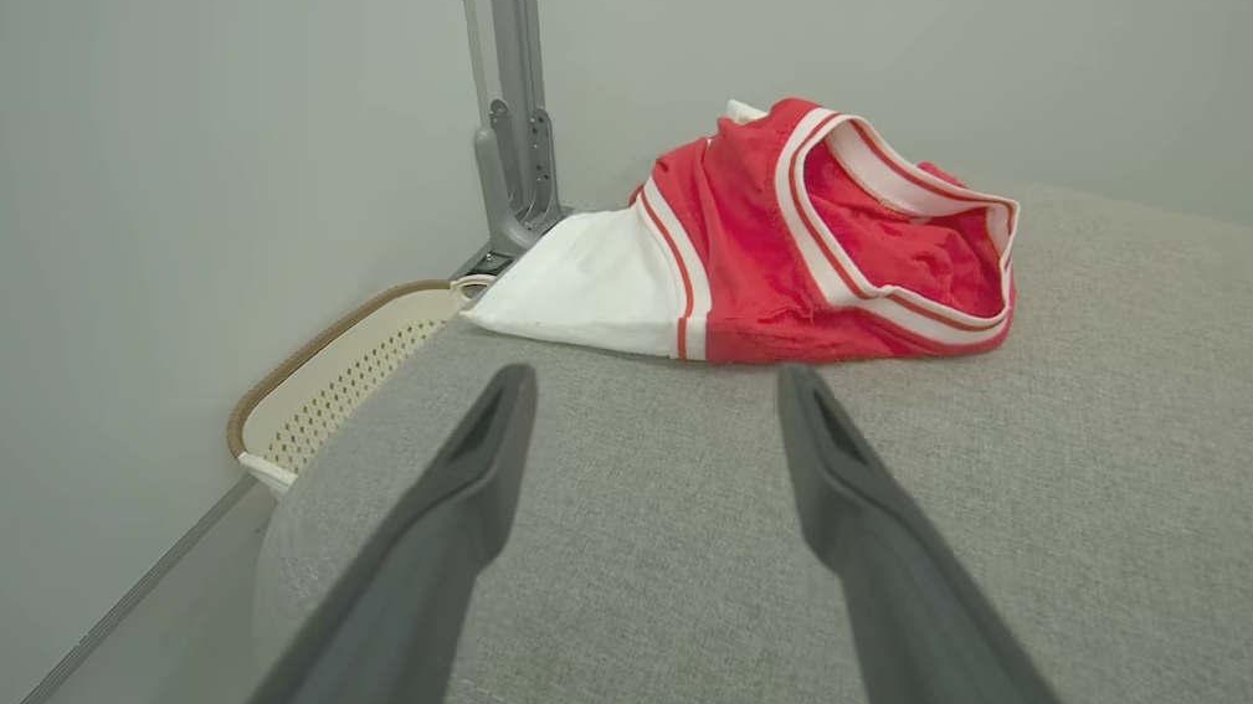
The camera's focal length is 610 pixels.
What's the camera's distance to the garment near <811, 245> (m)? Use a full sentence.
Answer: The garment near <811, 245> has a depth from the camera of 0.276 m.
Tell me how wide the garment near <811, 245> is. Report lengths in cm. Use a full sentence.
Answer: To fit around the garment near <811, 245>, the fingers should spread 25.5 cm.
